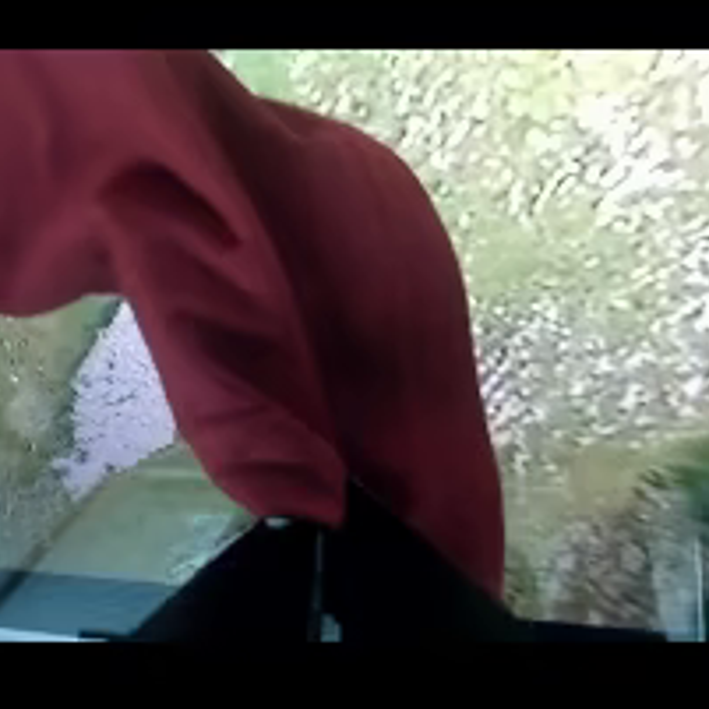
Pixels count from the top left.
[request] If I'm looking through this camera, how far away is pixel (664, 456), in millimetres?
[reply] I'd say 239 mm.
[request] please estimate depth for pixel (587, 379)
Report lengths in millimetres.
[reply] Pixel (587, 379) sits about 232 mm away.
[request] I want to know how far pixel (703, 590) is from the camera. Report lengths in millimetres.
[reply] Estimated at 258 mm.
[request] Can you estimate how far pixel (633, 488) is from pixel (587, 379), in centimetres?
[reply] Just about 4.1 cm.
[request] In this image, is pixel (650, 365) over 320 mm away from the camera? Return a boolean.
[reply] false
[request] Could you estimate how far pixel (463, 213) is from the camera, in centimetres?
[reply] I'd estimate 21.6 cm.
